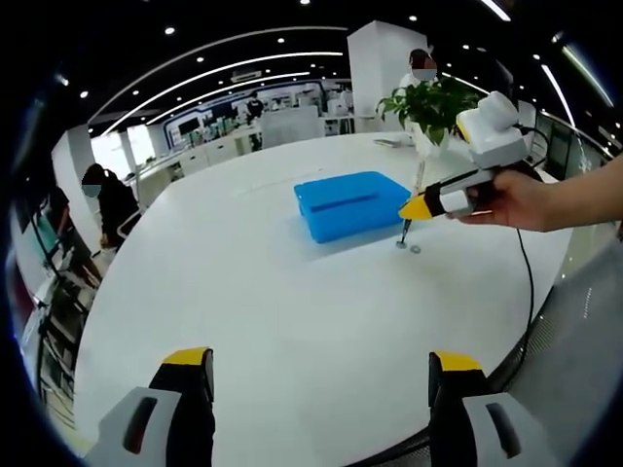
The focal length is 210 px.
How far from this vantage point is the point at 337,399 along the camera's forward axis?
0.482 ft

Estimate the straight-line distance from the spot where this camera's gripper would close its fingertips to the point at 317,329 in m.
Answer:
0.092

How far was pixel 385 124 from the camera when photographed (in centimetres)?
234.3

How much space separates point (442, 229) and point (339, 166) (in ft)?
1.221

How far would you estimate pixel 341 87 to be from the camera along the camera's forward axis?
12.879 feet

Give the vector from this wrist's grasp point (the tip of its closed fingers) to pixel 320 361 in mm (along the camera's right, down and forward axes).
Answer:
(-5, 46, 61)

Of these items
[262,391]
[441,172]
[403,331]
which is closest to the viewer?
[262,391]

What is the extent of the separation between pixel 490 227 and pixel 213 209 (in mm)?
620

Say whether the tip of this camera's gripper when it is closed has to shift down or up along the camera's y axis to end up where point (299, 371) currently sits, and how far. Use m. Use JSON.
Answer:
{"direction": "down", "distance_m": 0.054}

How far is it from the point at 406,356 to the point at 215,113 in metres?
5.612

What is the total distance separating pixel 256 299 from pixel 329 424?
0.550 ft

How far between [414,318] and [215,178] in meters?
0.784

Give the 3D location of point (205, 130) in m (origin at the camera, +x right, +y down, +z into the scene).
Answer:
(-2.796, -2.906, 3.708)

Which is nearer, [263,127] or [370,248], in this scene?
[370,248]

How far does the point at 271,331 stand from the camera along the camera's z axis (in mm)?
207

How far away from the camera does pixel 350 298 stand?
230 mm

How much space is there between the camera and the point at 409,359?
0.543 feet

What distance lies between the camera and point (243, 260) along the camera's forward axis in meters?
0.300

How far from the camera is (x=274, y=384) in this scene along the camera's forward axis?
161mm

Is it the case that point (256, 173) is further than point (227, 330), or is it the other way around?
point (256, 173)

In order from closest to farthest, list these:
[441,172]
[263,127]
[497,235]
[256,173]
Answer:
1. [497,235]
2. [441,172]
3. [256,173]
4. [263,127]

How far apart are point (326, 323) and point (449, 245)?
219 mm

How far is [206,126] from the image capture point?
3.724 metres

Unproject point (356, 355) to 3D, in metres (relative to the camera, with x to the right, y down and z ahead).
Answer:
(0.032, 0.099, 0.178)

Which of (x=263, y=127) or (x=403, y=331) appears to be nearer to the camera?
(x=403, y=331)

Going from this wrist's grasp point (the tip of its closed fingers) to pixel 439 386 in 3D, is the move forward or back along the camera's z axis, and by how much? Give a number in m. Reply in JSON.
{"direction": "back", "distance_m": 0.052}

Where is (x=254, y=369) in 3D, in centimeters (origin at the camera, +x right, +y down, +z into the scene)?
(-6.8, 11.7, 17.4)
